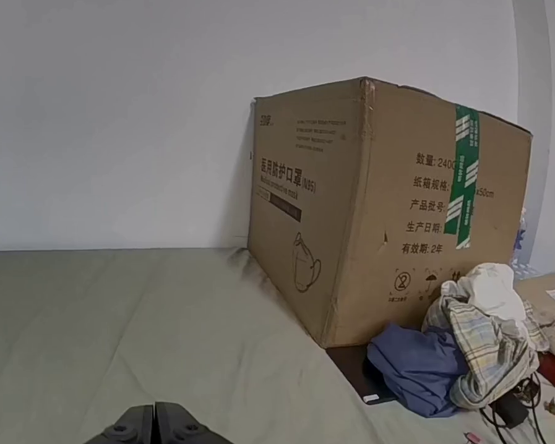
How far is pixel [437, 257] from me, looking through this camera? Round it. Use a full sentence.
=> The distance between the lens and pixel [437, 257] is 71 cm.
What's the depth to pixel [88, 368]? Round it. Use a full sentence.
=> As far as I can tell, pixel [88, 368] is 48 cm from the camera.
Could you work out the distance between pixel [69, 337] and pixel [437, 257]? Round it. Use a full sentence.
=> Taking depth into account, pixel [69, 337] and pixel [437, 257] are 75 cm apart.
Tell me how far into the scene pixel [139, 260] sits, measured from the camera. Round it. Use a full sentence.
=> The camera is separated from pixel [139, 260] by 97 cm.
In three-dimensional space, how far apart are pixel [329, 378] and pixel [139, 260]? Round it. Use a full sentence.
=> The distance of pixel [329, 378] from pixel [139, 260] is about 66 cm.
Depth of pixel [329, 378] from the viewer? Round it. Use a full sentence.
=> From the lens, pixel [329, 378] is about 58 cm away.
